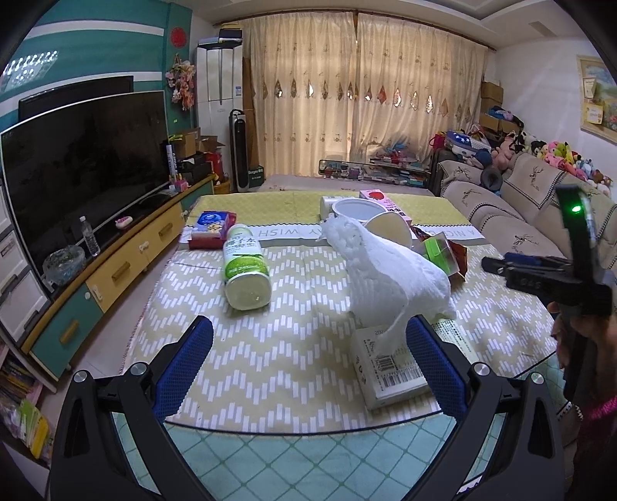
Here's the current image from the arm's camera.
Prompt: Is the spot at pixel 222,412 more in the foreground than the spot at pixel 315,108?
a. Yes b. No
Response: a. Yes

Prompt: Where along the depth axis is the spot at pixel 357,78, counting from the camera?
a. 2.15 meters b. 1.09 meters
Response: a. 2.15 meters

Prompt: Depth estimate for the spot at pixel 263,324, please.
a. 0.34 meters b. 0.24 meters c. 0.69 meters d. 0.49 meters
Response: b. 0.24 meters

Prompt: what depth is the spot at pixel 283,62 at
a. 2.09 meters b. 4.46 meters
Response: a. 2.09 meters

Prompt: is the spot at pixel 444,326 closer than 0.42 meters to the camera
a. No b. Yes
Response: b. Yes

